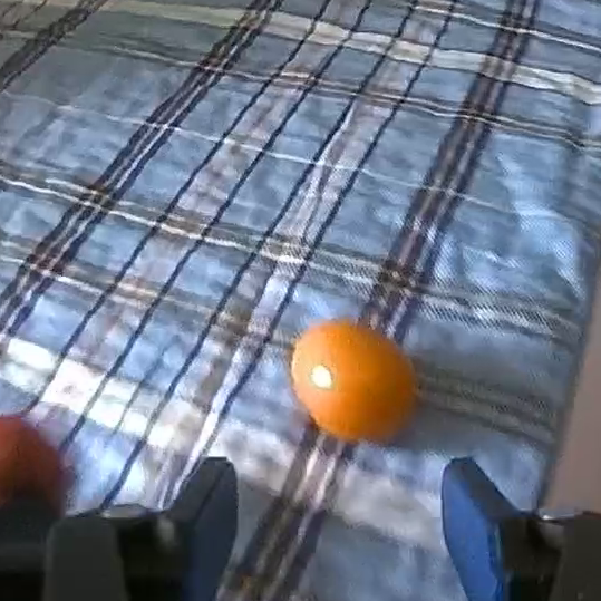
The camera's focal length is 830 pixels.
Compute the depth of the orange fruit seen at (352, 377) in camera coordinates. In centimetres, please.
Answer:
22 centimetres
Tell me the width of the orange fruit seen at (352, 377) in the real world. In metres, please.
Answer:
0.04 metres
